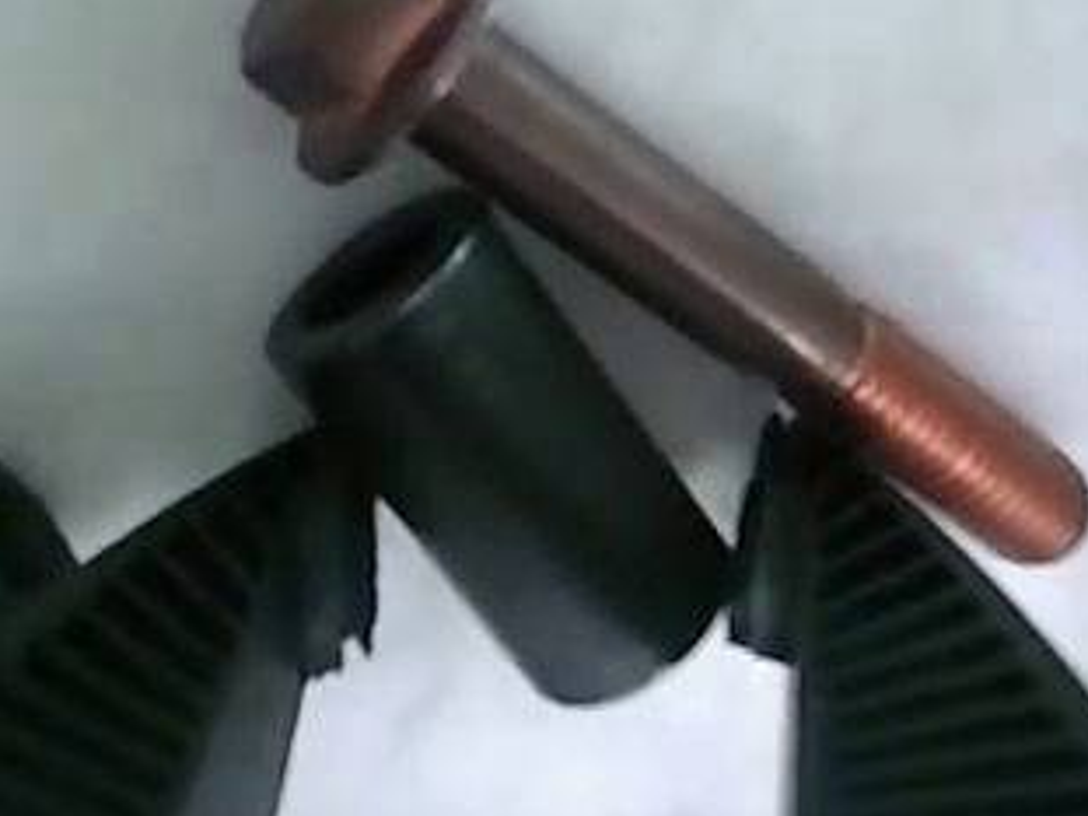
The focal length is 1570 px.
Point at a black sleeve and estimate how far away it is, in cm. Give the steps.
Location: (505, 446)
Edges: (349, 243), (663, 672)
Size in pixels = √((663 - 349)² + (672 - 243)²) = 532 px
Physical size ≈ 3.8 cm
Distance from the camera = focal length · physical size / size in pixels = 1570 · 3.8 / 532 = 11.2 cm
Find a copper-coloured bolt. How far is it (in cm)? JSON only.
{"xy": [666, 225], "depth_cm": 11.1}
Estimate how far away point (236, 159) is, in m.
0.11
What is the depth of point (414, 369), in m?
0.10
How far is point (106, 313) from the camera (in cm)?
11.4
